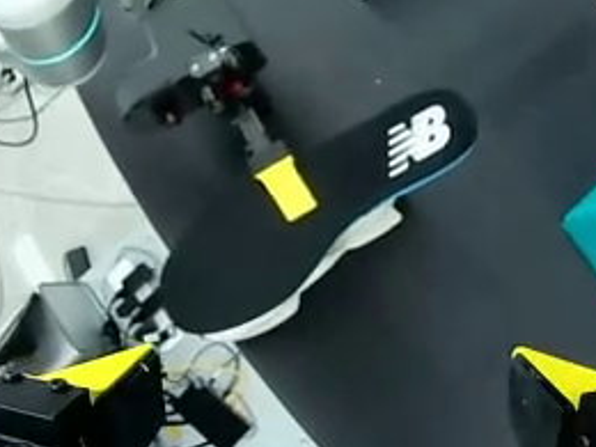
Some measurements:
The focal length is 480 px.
Q1. From the camera's point of view, is the spot at pixel (14,228) more than 70cm away? True or false?
A1. true

Q2. I need to know: is the spot at pixel (289,198) nearer the camera than the spot at pixel (184,388) is? True or false?
A2. true

Q3. Report the depth value at the spot at pixel (310,124).
A3. It's about 60.9cm away.

